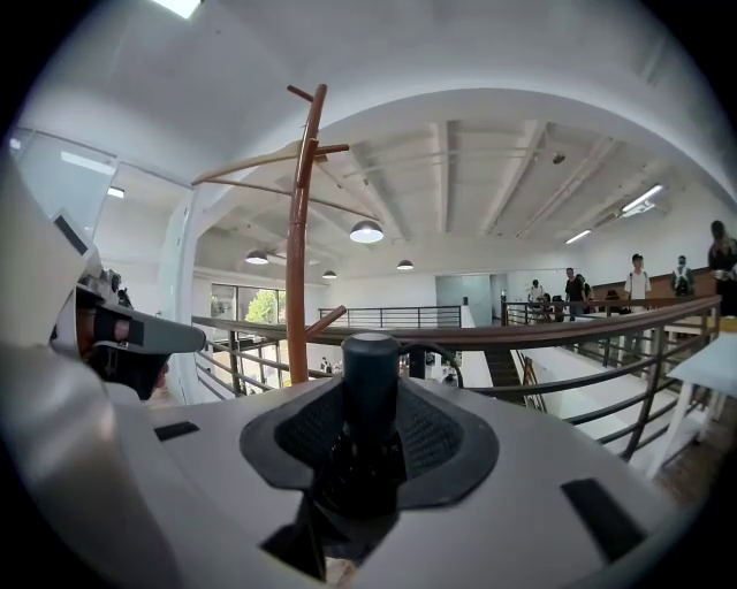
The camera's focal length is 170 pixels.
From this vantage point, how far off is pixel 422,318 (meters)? 5.89
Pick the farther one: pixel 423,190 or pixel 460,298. pixel 460,298
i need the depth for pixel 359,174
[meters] 2.68
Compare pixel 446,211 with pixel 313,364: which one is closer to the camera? pixel 446,211
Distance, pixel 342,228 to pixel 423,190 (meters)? 2.45
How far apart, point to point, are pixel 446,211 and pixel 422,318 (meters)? 3.52
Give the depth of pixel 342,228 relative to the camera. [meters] 4.87
